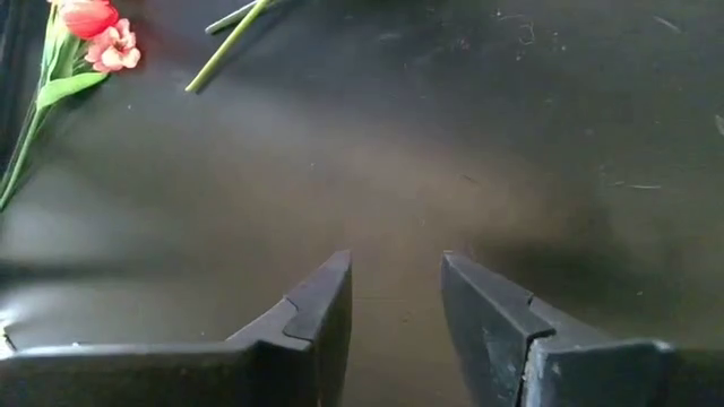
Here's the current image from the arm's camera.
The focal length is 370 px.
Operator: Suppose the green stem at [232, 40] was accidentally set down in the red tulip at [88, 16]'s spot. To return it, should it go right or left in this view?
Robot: right
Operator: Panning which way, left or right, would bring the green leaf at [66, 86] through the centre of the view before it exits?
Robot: left
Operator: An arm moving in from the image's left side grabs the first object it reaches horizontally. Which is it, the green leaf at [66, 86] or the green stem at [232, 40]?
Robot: the green leaf
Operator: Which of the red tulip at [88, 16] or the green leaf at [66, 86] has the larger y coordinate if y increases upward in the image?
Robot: the red tulip
